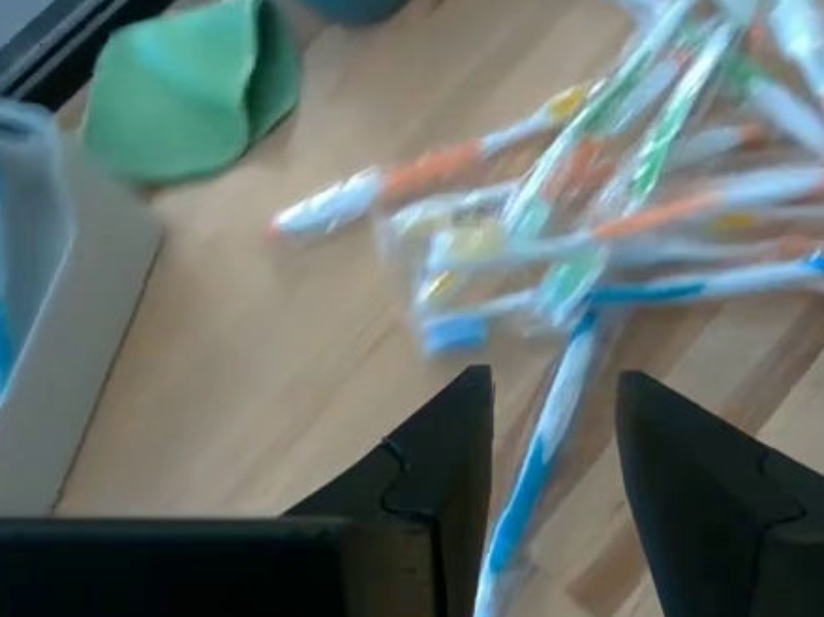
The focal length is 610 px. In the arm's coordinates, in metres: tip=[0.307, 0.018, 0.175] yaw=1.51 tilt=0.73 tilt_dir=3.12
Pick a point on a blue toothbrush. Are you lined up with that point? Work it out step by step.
Blue toothbrush: at (535, 460)
Spot straight below the gripper: (533, 479)
Error right in the picture: about 0.002 m
Error up in the picture: about 0.008 m
Picture right, in the arm's axes = (cos(yaw), sin(yaw)) = (cos(1.51), sin(1.51)) = (0.061, 0.998)
Picture up, in the arm's axes = (-sin(yaw), cos(yaw)) = (-0.998, 0.061)
Move = error right * picture right + error up * picture up = 0.002 * (0.061, 0.998) + 0.008 * (-0.998, 0.061) = (-0.008, 0.002) m
Goal = tip + move = (0.307, 0.018) + (-0.008, 0.002) = (0.299, 0.020) m
Length of the move = sqrt((-0.008)^2 + 0.002^2) = 0.008 m
Lined up (within 0.02 m)? 0.008 < 0.02, so yes
